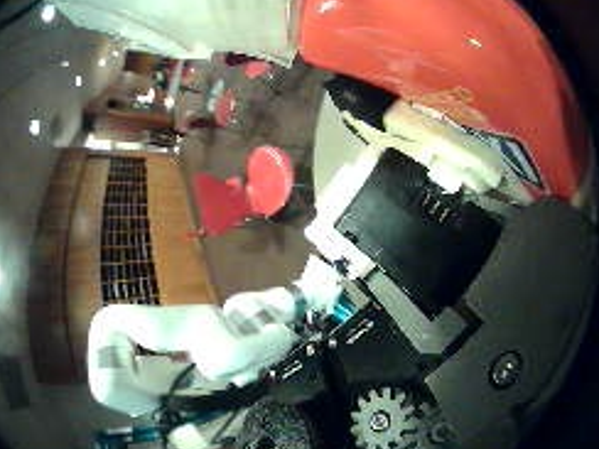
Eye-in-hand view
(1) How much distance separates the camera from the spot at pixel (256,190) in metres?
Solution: about 1.23 meters
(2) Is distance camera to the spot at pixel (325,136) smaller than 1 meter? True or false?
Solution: true
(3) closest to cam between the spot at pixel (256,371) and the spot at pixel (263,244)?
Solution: the spot at pixel (256,371)
